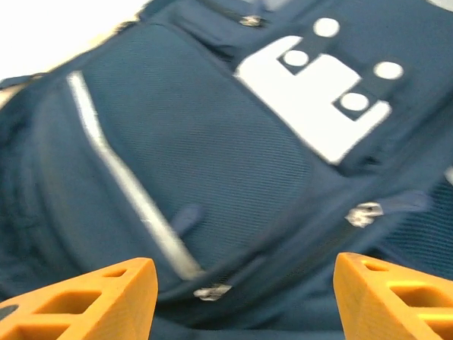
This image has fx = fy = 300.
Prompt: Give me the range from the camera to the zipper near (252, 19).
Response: 10.3 inches

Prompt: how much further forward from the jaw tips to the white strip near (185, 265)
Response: 2.5 inches

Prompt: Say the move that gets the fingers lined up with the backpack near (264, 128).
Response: Right: 0.5 inches and up: 0.1 inches

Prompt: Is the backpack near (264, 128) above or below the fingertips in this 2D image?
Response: Above

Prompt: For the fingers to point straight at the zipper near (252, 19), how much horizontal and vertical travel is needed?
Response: Right: 0.2 inches and up: 2.7 inches

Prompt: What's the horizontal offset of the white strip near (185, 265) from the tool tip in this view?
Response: Left: 1.4 inches

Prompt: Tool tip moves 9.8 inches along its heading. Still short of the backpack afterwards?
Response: No

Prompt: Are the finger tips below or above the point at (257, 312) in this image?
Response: Above

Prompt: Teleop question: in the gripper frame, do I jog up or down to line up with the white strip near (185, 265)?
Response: Down

